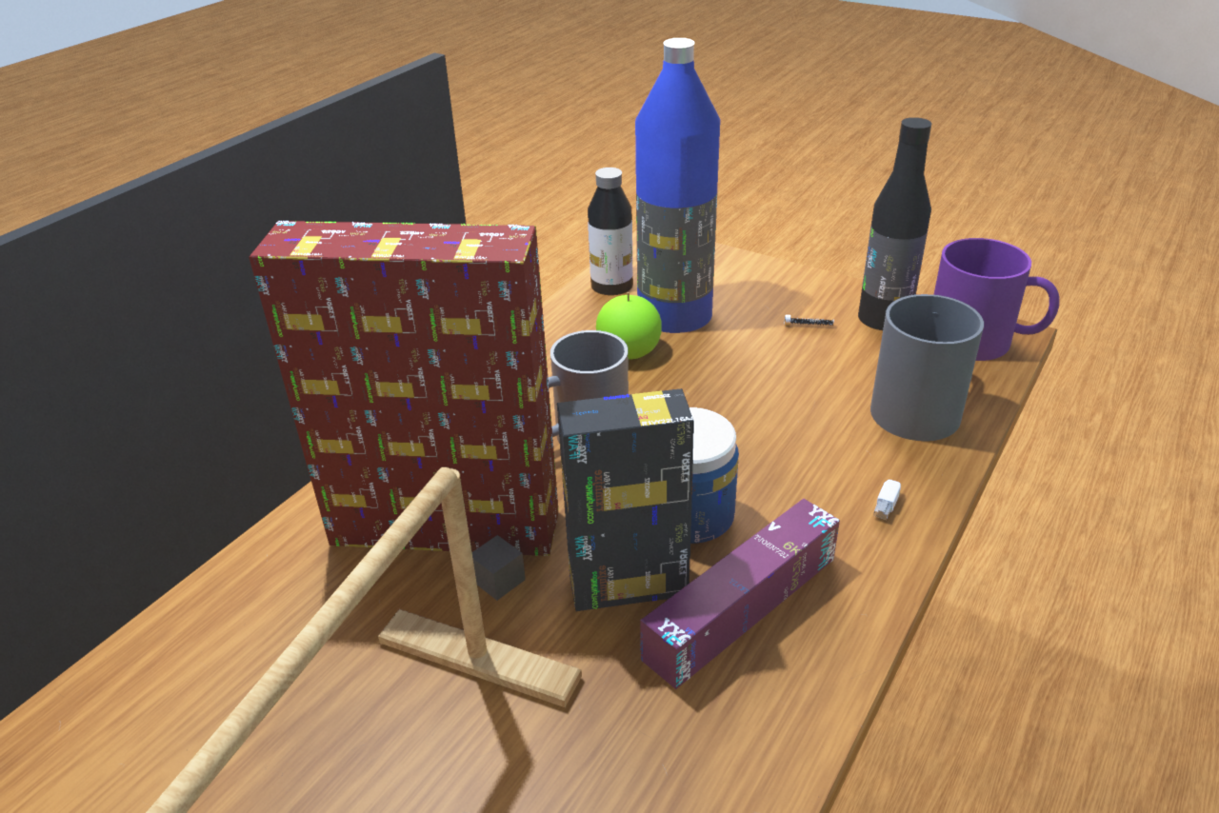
The box @ [627, 496] appears at a camera distance of 72 centimetres.
The distance from the box @ [627, 496] to the bolt @ [808, 321] is 48 centimetres.
The camera is separated from the plug @ [887, 499] by 86 centimetres.
The real-world distance between the plug @ [887, 499] and the mug @ [992, 291] is approximately 29 centimetres.
Between the spot at pixel [790, 343] and the spot at pixel [450, 650], the one closer to the camera is the spot at pixel [450, 650].
The distance from the camera to the spot at pixel [230, 573] is 83 centimetres.
